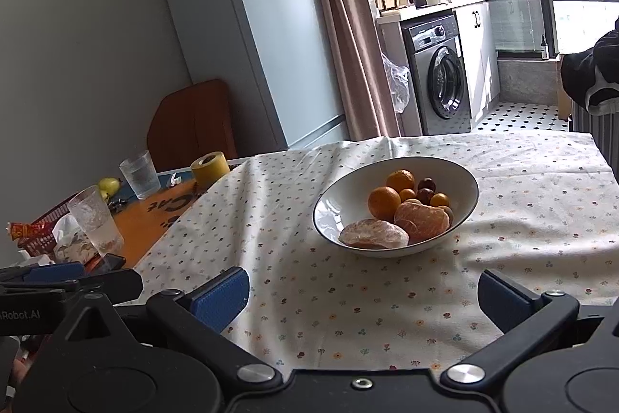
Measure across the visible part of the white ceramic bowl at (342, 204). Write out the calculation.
Actual span ≈ 20.2 cm
Opposite edges: (314, 224), (478, 191)
Span in the image = sqrt((478 - 314)^2 + (224 - 191)^2) = 167 px
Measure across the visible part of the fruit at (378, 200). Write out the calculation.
Actual span ≈ 3.8 cm
Opposite edges: (369, 195), (396, 209)
Span in the image = sqrt((396 - 369)^2 + (209 - 195)^2) = 30 px
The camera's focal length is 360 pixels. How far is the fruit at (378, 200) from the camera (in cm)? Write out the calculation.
Distance = focal length * actual span / span in the image = 360 * 3.8 / 30 = 45.6 cm
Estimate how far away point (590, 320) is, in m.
0.074
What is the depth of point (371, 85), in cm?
144.8
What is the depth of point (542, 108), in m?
2.485
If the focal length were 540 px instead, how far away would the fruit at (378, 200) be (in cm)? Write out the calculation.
Distance = focal length * actual span / span in the image = 540 * 3.8 / 30 = 68.4 cm
